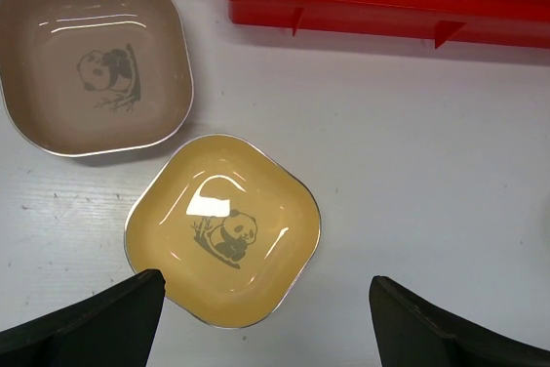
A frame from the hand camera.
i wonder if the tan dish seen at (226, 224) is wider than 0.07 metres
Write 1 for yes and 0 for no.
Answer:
1
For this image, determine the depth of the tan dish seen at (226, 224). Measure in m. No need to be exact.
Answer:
0.35
